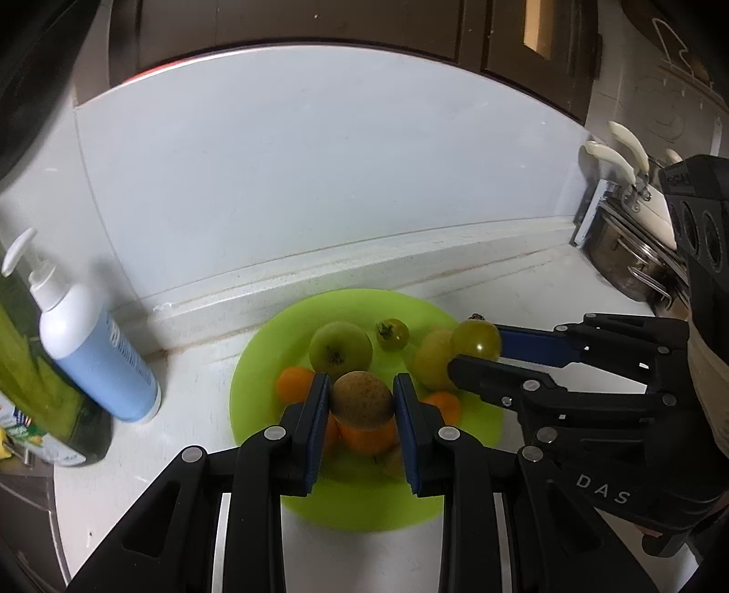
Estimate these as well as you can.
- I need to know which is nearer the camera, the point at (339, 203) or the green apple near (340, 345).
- The green apple near (340, 345).
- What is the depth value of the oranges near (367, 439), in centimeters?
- 16.5 cm.
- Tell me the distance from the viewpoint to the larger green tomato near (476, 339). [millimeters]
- 130 mm.
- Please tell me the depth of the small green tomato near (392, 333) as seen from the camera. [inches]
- 9.4 in.
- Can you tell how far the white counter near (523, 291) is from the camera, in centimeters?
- 33.8 cm.
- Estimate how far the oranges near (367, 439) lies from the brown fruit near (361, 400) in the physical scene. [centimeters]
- 7.6 cm.
